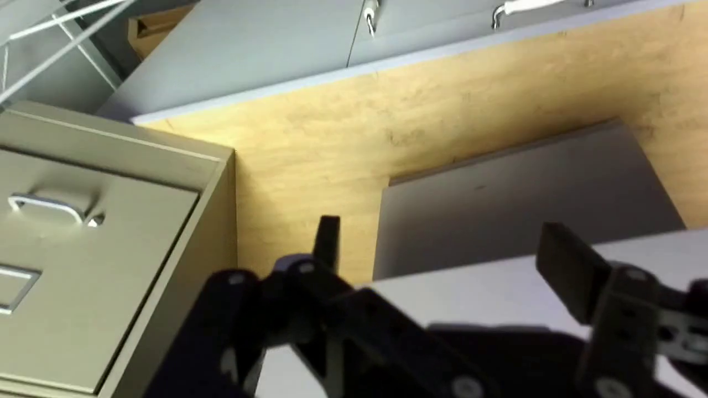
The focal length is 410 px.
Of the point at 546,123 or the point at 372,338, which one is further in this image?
the point at 546,123

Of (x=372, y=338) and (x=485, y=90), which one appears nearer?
(x=372, y=338)

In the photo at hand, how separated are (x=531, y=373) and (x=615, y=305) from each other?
30 mm

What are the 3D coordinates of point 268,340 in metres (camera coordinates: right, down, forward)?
(-0.025, 0.040, 0.116)

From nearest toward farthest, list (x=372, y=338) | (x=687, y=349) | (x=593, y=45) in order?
1. (x=372, y=338)
2. (x=687, y=349)
3. (x=593, y=45)

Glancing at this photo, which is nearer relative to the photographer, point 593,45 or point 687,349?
point 687,349

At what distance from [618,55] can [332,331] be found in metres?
0.67

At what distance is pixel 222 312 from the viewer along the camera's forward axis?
0.318 ft

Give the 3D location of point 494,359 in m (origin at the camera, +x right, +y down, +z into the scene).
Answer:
(0.029, 0.034, 0.086)

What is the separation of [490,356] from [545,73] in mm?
635

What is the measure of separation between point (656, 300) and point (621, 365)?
1.71 inches

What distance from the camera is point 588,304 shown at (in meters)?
0.13

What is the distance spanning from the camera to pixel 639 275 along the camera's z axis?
4.58 inches

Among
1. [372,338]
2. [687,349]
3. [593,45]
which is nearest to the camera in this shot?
[372,338]

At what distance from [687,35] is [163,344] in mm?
916

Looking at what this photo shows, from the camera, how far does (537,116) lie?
0.67 m

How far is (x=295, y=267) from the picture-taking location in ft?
0.39

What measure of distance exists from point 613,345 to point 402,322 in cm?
4.2

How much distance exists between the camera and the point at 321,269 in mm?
118

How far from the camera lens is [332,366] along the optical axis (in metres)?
0.10

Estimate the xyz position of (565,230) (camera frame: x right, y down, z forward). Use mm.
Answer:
(76, 11, 148)

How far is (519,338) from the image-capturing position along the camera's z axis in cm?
9.3

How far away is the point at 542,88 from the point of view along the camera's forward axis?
25.05 inches
